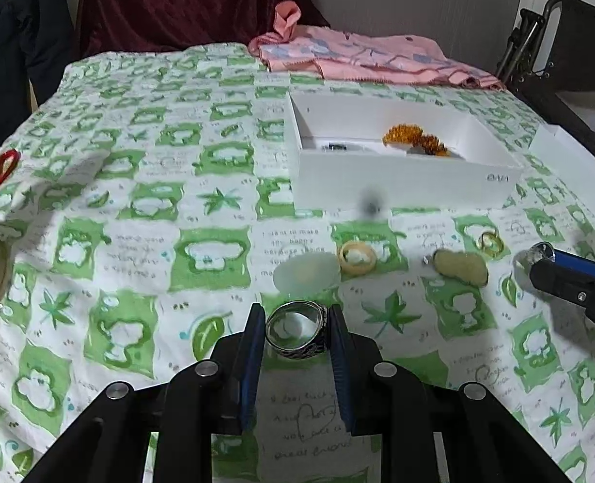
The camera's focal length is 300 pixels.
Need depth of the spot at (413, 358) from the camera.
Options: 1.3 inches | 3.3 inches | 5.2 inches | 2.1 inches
5.2 inches
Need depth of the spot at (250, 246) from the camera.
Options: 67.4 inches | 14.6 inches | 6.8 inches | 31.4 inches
6.8 inches
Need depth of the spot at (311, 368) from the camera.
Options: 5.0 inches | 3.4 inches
5.0 inches
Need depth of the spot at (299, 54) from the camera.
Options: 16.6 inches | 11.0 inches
16.6 inches
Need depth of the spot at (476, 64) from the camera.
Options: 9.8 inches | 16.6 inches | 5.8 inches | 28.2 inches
28.2 inches
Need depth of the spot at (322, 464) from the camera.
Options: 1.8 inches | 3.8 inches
3.8 inches
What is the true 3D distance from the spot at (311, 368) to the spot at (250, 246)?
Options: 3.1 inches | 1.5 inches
3.1 inches
